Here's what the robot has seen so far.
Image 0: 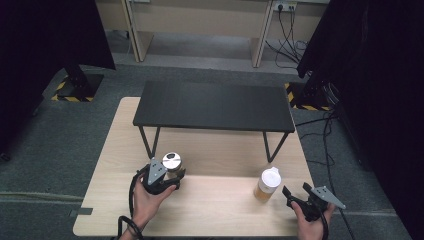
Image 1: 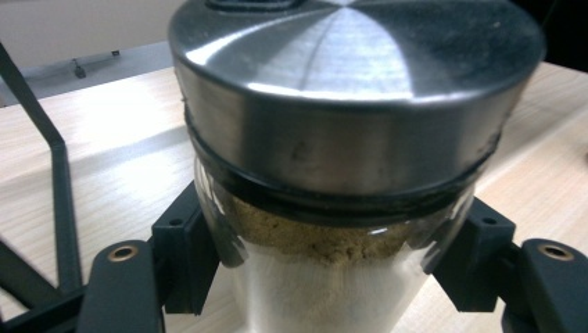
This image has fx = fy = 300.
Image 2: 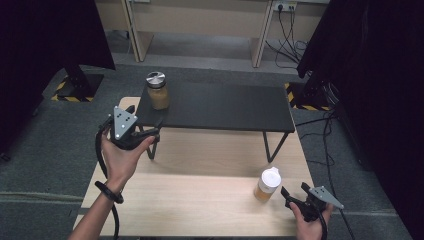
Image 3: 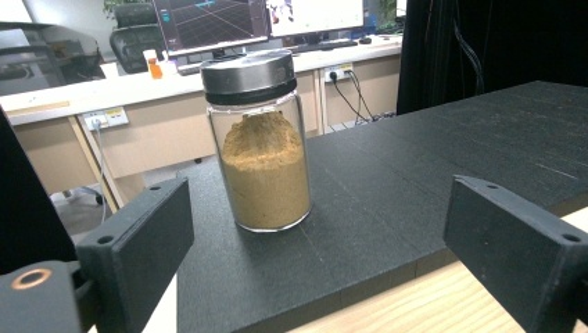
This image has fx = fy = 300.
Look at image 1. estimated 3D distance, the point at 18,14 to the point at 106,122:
127.6 cm
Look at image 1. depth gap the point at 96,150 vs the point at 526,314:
17.8 cm
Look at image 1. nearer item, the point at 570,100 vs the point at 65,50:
the point at 570,100
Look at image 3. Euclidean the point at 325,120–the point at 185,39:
87.7 cm
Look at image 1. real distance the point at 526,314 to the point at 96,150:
27.7 cm
